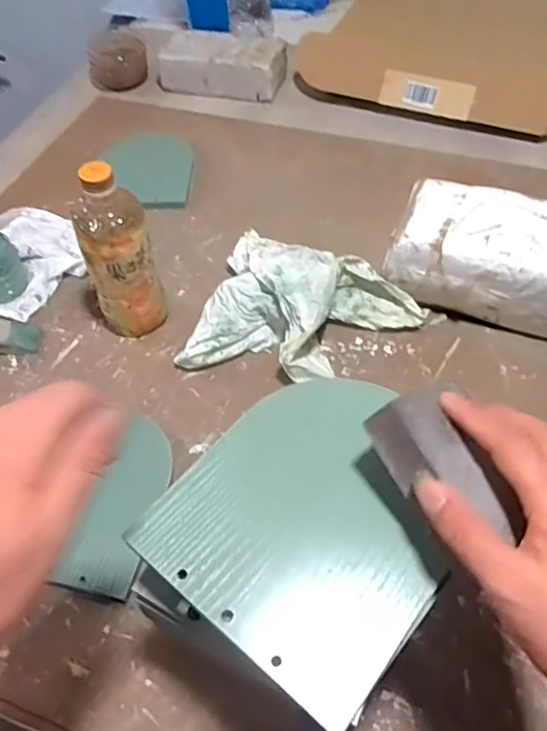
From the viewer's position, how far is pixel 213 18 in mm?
1021

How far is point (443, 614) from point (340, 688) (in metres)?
0.230

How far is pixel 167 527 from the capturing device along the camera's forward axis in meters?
0.310

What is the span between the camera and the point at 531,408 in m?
0.582

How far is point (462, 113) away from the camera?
0.874 meters

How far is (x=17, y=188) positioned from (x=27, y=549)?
79.5 cm

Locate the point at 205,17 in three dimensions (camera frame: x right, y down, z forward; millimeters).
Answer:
(-121, -620, 1013)

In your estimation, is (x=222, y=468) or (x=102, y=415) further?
(x=222, y=468)

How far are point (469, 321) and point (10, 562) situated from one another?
56.3 cm

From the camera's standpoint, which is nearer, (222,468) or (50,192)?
(222,468)

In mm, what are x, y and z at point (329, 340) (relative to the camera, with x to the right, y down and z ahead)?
(63, -29, 644)

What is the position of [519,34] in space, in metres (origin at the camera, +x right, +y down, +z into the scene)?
(0.356, -0.477, 0.820)

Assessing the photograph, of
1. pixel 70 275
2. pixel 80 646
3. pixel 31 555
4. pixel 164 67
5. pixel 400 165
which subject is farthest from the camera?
pixel 164 67

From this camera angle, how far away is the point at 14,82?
1391 mm

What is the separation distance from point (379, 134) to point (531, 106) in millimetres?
227

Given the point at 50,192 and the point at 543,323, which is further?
the point at 50,192

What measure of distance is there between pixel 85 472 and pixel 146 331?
426mm

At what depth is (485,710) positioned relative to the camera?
0.425 metres

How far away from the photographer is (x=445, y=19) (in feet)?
2.719

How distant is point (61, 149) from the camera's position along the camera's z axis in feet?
2.953

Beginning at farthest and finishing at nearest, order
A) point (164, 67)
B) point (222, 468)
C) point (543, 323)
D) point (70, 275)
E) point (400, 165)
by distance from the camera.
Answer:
point (164, 67) → point (400, 165) → point (70, 275) → point (543, 323) → point (222, 468)

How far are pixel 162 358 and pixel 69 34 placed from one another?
1.118m

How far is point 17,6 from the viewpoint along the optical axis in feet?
4.144
